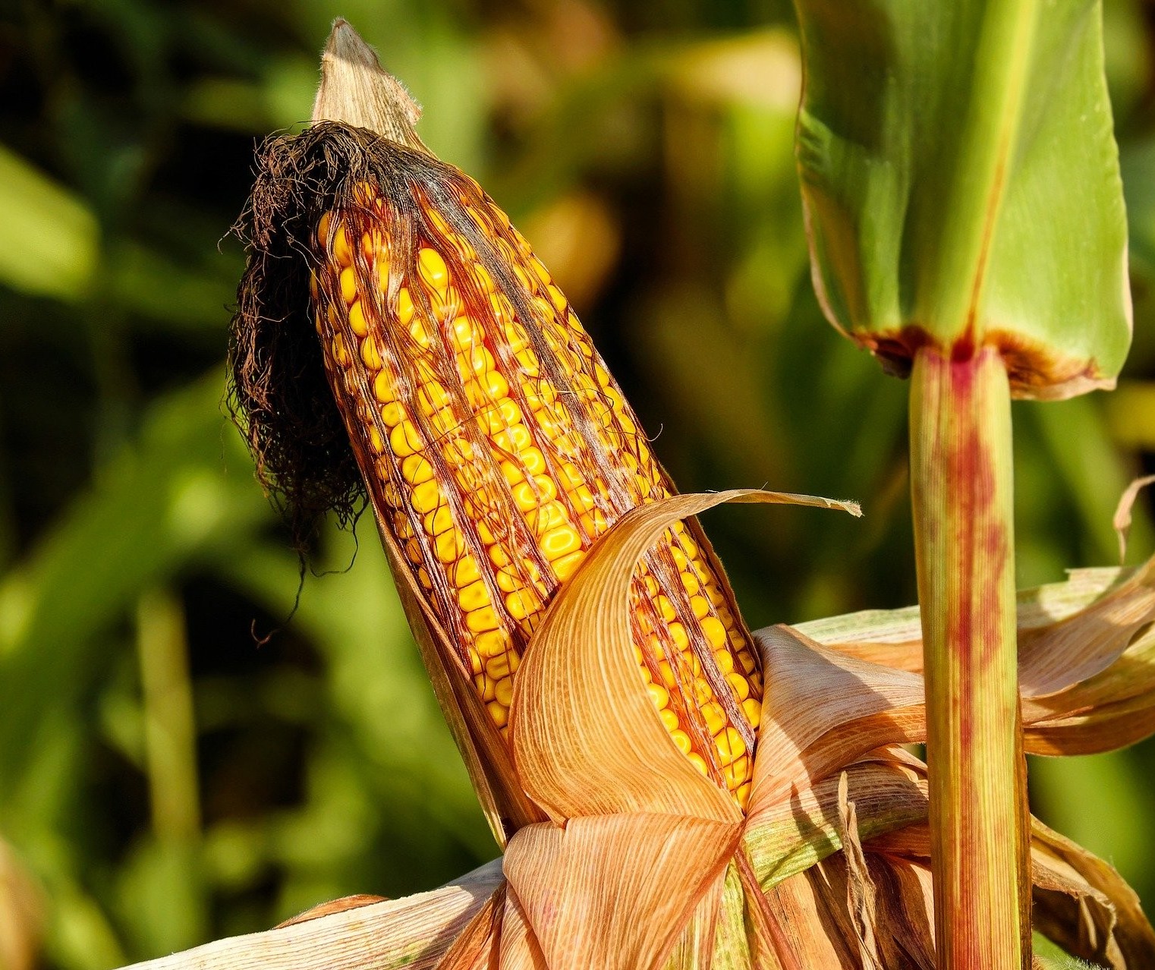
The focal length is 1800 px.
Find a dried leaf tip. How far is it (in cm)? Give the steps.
Pixel: (363, 90)
Opposite edges: (325, 45), (418, 150)
Size in pixels = √((418 − 325)² + (150 − 45)²) = 140 px
Actual size ≈ 2.7 cm
Distance = focal length × actual size / size in pixels = 1800 × 2.7 / 140 = 34.7 cm
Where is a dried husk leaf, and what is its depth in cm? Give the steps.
Pixel: (610, 688)
Opposite edges: (579, 815), (652, 504)
Size in pixels = √((652 − 579)² + (815 − 504)²) = 319 px
Actual size ≈ 5.7 cm
Distance = focal length × actual size / size in pixels = 1800 × 5.7 / 319 = 32.2 cm
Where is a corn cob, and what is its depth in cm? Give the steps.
Pixel: (514, 451)
Opposite edges: (347, 193), (741, 803)
Size in pixels = √((741 − 347)² + (803 − 193)²) = 726 px
Actual size ≈ 13.4 cm
Distance = focal length × actual size / size in pixels = 1800 × 13.4 / 726 = 33.2 cm
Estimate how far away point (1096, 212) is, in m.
0.279
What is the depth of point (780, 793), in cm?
32.7
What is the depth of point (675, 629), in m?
0.338
